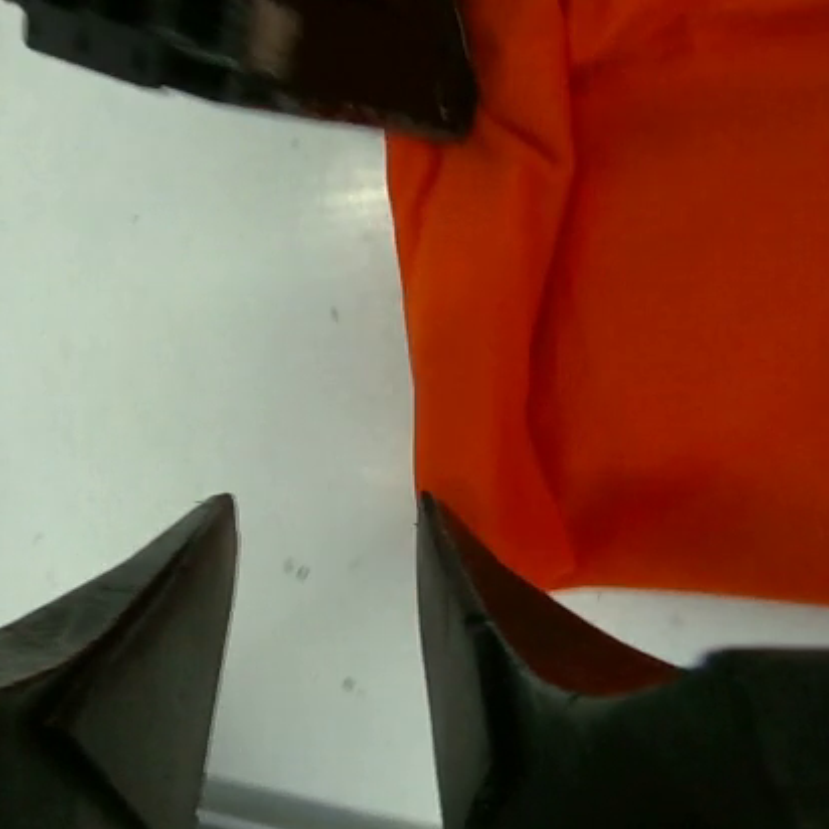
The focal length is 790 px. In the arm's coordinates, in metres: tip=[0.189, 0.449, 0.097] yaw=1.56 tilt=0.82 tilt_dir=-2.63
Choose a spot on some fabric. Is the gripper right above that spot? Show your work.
Fabric: pixel (691, 260)
Where the gripper would land: (450, 454)
Gap right in the image ≈ 0.052 m
Gap up in the image ≈ 0.049 m
Image right, in the arm's axes = (cos(yaw), sin(yaw)) = (cos(1.56), sin(1.56)) = (0.011, 1.000)
Image up, in the arm's axes = (-sin(yaw), cos(yaw)) = (-1.000, 0.011)
Move = gap right × image right + gap up × image up = 0.052 × (0.011, 1.000) + 0.049 × (-1.000, 0.011) = (-0.048, 0.053) m
Target = tip + move = (0.189, 0.449) + (-0.048, 0.053) = (0.141, 0.502) m
Length of the move = √((-0.048)² + 0.053²) = 0.072 m
Lined up (within 0.02 m)? 0.072 ≥ 0.02, so no
